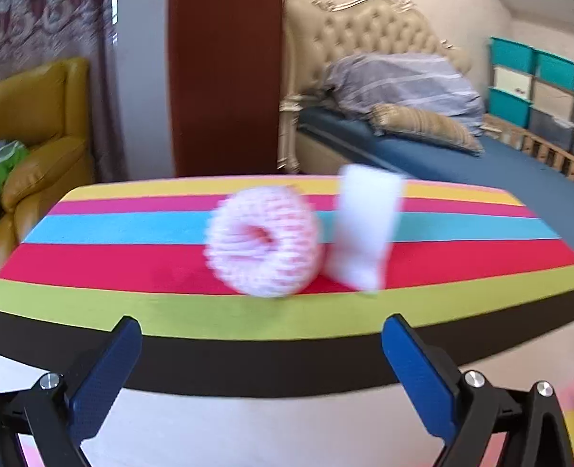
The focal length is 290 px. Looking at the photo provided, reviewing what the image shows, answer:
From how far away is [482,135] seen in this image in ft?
6.019

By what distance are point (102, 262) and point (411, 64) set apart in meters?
1.980

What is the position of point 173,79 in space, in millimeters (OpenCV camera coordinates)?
(-247, -347, 554)

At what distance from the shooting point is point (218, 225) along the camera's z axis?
0.202m

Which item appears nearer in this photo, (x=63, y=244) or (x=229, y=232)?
(x=229, y=232)

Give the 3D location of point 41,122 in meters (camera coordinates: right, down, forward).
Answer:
(-1.166, -0.545, 0.965)

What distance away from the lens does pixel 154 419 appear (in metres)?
0.136

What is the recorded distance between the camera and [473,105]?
66.08 inches

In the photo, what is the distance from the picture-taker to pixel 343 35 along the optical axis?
1685mm

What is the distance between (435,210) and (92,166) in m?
1.651

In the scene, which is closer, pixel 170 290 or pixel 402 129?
pixel 170 290

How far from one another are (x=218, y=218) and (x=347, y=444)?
0.171 metres

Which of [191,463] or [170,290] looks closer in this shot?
[191,463]

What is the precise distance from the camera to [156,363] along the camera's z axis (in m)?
0.169

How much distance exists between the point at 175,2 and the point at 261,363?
685 millimetres

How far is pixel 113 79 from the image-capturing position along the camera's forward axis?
1.210 m

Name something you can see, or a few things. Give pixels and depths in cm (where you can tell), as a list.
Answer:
- yellow armchair (25,147)
- striped tablecloth (216,436): 13.4 cm
- pink-and-white foam net ring (263,241)

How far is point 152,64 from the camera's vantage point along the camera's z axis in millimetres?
1118
